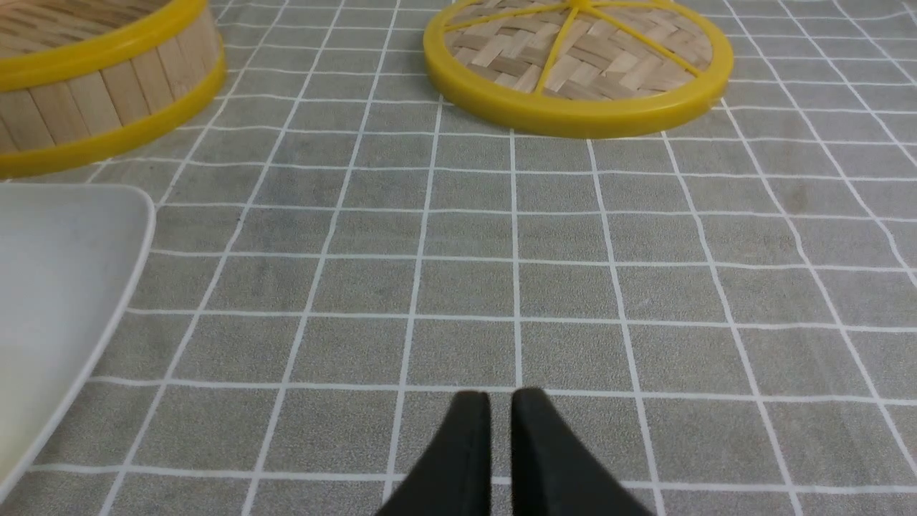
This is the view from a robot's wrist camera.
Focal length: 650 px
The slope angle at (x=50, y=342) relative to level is 1°.
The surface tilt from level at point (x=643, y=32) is 13°.
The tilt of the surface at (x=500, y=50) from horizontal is 12°.
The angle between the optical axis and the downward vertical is 48°.
